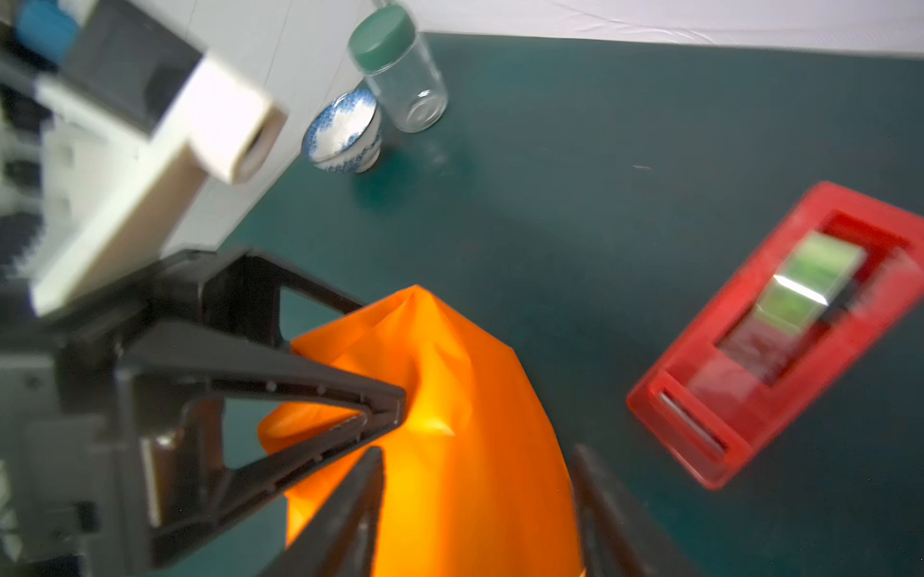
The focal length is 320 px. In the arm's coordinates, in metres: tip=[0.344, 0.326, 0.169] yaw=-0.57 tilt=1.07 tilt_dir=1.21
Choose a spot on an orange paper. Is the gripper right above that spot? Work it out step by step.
Orange paper: at (476, 503)
Going straight down, the gripper lands at: (511, 471)
Error right in the picture ≈ -0.009 m
Error up in the picture ≈ -0.010 m
Picture right, in the arm's axes = (cos(yaw), sin(yaw)) = (cos(-0.57), sin(-0.57)) = (0.842, -0.540)
Picture up, in the arm's axes = (-sin(yaw), cos(yaw)) = (0.540, 0.842)
Move = error right · picture right + error up · picture up = -0.009 · (0.842, -0.540) + (-0.010) · (0.540, 0.842) = (-0.013, -0.004) m
Goal = tip + move = (0.344, 0.326) + (-0.013, -0.004) = (0.331, 0.322) m
Length of the move = √((-0.013)² + (-0.004)²) = 0.014 m
Lined up (within 0.02 m)? 0.014 < 0.02, so yes
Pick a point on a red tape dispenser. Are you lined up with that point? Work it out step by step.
Red tape dispenser: at (826, 285)
Going straight down, the gripper lands at: (511, 471)
Error right in the picture ≈ 0.143 m
Error up in the picture ≈ 0.067 m
Picture right, in the arm's axes = (cos(yaw), sin(yaw)) = (cos(-0.57), sin(-0.57)) = (0.842, -0.540)
Picture up, in the arm's axes = (-sin(yaw), cos(yaw)) = (0.540, 0.842)
Move = error right · picture right + error up · picture up = 0.143 · (0.842, -0.540) + 0.067 · (0.540, 0.842) = (0.157, -0.021) m
Goal = tip + move = (0.344, 0.326) + (0.157, -0.021) = (0.501, 0.305) m
Length of the move = √(0.157² + (-0.021)²) = 0.158 m
Lined up (within 0.02 m)? 0.158 ≥ 0.02, so no
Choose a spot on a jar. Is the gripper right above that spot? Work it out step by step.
Jar: at (390, 51)
Going straight down, the gripper lands at: (511, 471)
Error right in the picture ≈ -0.110 m
Error up in the picture ≈ 0.385 m
Picture right, in the arm's axes = (cos(yaw), sin(yaw)) = (cos(-0.57), sin(-0.57)) = (0.842, -0.540)
Picture up, in the arm's axes = (-sin(yaw), cos(yaw)) = (0.540, 0.842)
Move = error right · picture right + error up · picture up = -0.110 · (0.842, -0.540) + 0.385 · (0.540, 0.842) = (0.115, 0.384) m
Goal = tip + move = (0.344, 0.326) + (0.115, 0.384) = (0.459, 0.710) m
Length of the move = √(0.115² + 0.384²) = 0.401 m
Lined up (within 0.02 m)? 0.401 ≥ 0.02, so no
